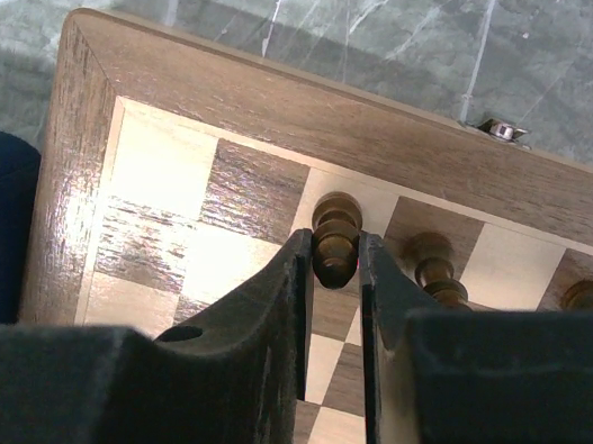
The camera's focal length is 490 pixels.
The axial distance from the jaws to the board at 182,183 is two centimetres.
